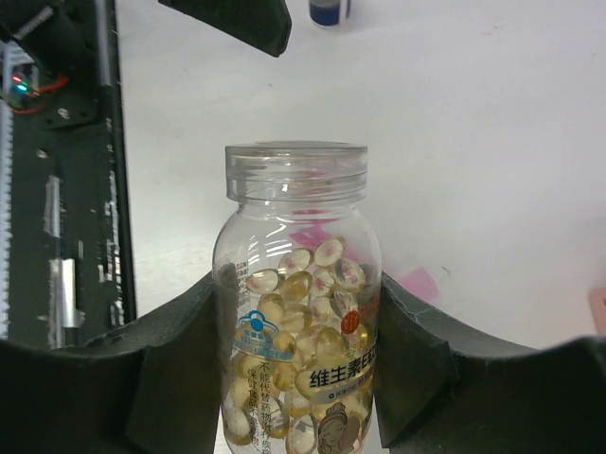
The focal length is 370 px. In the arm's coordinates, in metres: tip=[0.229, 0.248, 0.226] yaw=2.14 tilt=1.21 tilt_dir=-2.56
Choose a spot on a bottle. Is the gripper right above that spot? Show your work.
Bottle: pixel (297, 257)
Going straight down, the gripper lands at: (298, 269)
Gap right in the picture ≈ 0.002 m
Gap up in the picture ≈ -0.010 m (as if seen from straight overhead; perspective puts the point's pixel above the landing spot)
Picture right, in the arm's axes = (cos(yaw), sin(yaw)) = (cos(2.14), sin(2.14)) = (-0.539, 0.842)
Picture up, in the arm's axes = (-sin(yaw), cos(yaw)) = (-0.842, -0.539)
Move = gap right × picture right + gap up × picture up = 0.002 × (-0.539, 0.842) + (-0.010) × (-0.842, -0.539) = (0.007, 0.007) m
Goal = tip + move = (0.229, 0.248) + (0.007, 0.007) = (0.236, 0.255) m
Length of the move = √(0.007² + 0.007²) = 0.010 m
Lined up (within 0.02 m)? 0.010 < 0.02, so yes
